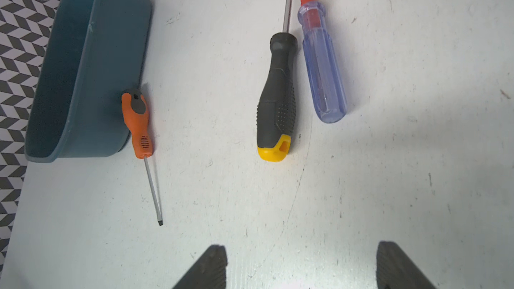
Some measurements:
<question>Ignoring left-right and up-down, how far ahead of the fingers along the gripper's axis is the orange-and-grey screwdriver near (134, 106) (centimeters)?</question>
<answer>18.5 centimeters</answer>
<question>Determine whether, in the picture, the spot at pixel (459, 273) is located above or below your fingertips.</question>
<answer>below</answer>
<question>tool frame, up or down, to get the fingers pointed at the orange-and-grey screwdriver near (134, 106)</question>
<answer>down</answer>
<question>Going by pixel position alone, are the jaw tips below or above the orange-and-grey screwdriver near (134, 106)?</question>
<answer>below</answer>
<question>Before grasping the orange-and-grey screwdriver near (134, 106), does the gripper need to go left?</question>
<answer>yes</answer>
